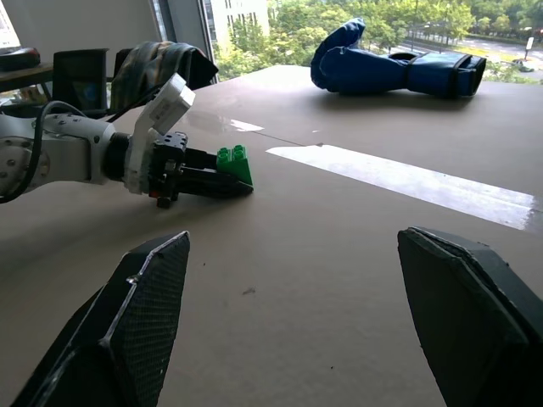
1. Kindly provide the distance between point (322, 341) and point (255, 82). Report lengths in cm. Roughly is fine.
74 centimetres or so.
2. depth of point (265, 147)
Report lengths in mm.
It's about 453 millimetres away.
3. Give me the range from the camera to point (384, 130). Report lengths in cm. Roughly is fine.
Point (384, 130) sits about 45 centimetres away.
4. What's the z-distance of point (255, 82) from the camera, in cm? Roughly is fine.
82 centimetres from the camera.
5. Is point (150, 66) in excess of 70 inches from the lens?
no
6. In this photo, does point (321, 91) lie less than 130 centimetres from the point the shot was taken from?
yes
